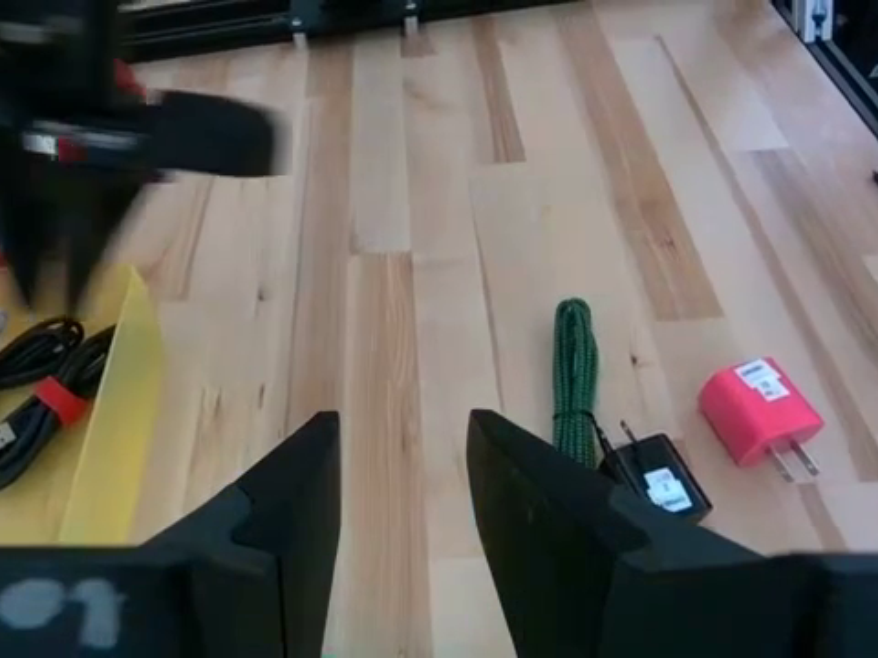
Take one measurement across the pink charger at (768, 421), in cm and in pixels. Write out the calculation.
True span ≈ 4.1 cm
Edge pixels: (730, 452), (802, 395)
Apparent span = √((802 − 730)² + (452 − 395)²) = 92 px
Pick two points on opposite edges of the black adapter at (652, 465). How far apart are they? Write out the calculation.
True span ≈ 6.0 cm
Edge pixels: (597, 432), (706, 498)
Apparent span = √((706 − 597)² + (498 − 432)²) = 127 px
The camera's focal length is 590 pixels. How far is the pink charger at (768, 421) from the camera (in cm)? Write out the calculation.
Depth = focal length × true span / apparent span = 590 × 4.1 / 92 = 26.3 cm
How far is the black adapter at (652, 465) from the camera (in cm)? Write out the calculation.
Depth = focal length × true span / apparent span = 590 × 6.0 / 127 = 27.9 cm
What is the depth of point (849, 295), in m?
0.34
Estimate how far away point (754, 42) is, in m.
0.48
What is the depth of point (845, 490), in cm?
27.9
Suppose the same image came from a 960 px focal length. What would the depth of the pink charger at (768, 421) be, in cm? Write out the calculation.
Depth = focal length × true span / apparent span = 960 × 4.1 / 92 = 42.8 cm
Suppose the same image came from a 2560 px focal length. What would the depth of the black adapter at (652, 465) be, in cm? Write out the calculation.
Depth = focal length × true span / apparent span = 2560 × 6.0 / 127 = 120.9 cm
